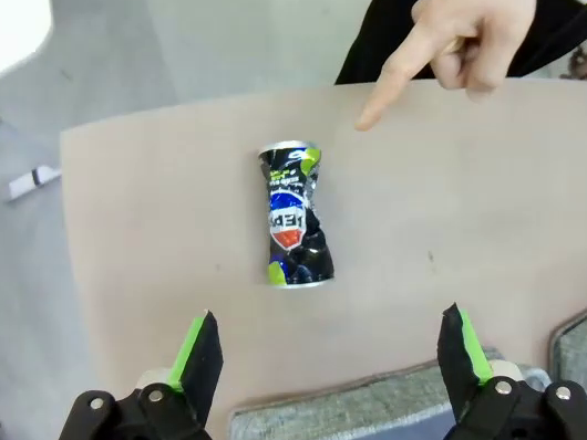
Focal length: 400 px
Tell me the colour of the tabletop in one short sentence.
The tabletop is beige.

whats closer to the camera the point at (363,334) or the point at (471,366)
Going with the point at (471,366).

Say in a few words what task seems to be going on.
Picking up a crushed can

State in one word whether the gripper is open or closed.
Open

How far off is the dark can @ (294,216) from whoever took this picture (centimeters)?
The camera is 29.9 cm from the dark can @ (294,216).

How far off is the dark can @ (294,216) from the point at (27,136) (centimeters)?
Best guess: 125.4 cm.

